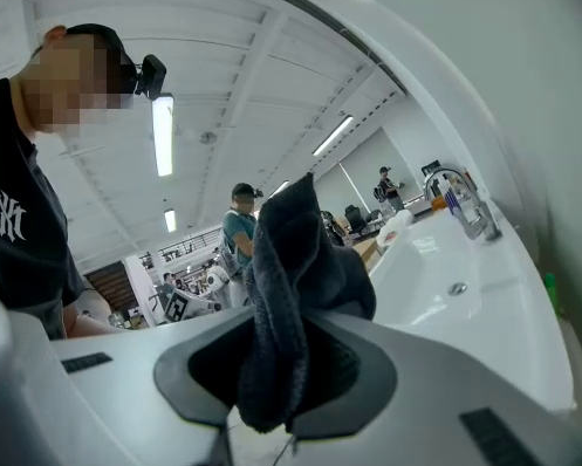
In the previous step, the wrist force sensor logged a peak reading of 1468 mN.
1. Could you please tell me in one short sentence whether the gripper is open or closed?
The gripper is closed around a dark cloth.
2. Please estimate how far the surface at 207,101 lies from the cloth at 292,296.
I'd say 8.0 feet.
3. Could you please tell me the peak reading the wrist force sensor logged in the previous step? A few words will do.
It was 1468 mN.
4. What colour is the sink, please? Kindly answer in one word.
White
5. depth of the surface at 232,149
9.1 feet or so.
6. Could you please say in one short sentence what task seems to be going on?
The gripper seems to be handling a dark cloth beside a sink, perhaps to wipe or tidy up.
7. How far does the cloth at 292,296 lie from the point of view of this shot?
0.3 feet, roughly.
